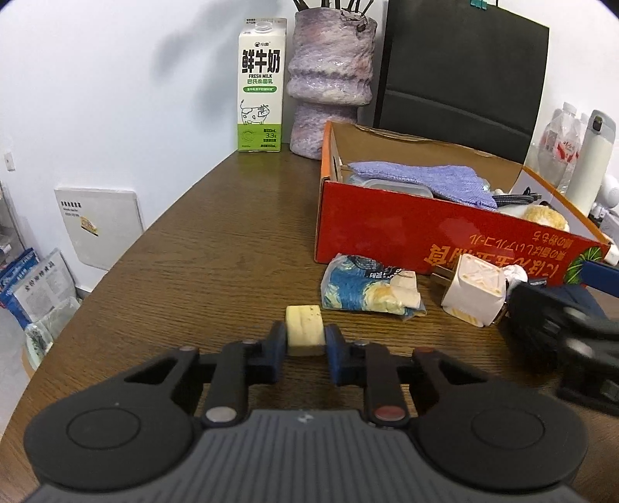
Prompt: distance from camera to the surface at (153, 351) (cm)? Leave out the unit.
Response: 15.5

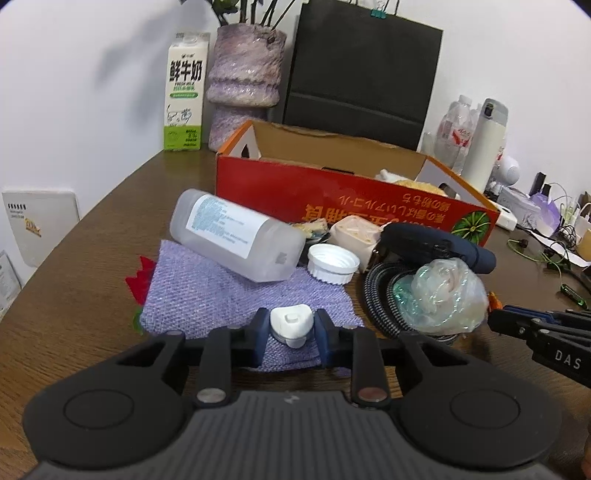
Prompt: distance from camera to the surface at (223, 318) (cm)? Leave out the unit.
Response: 14.6

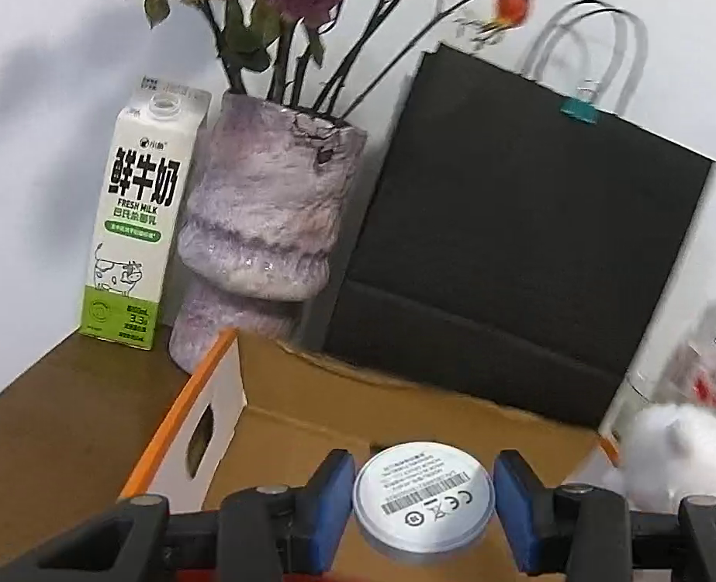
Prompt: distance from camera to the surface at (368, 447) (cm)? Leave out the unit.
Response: 47.0

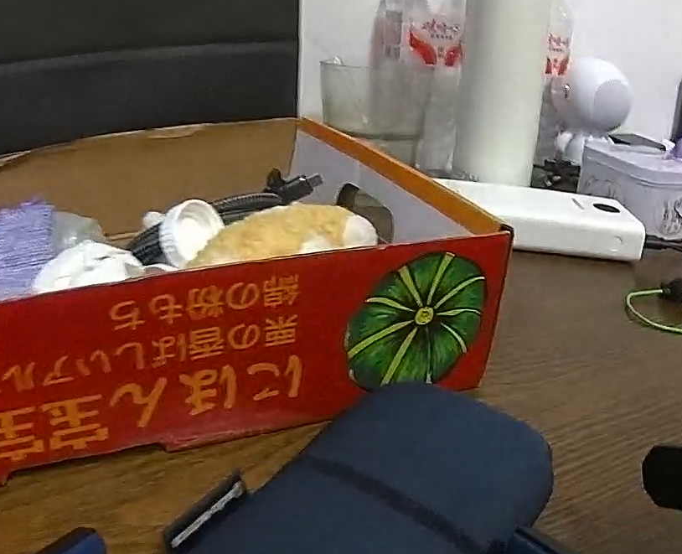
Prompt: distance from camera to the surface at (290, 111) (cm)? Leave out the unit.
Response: 41.7

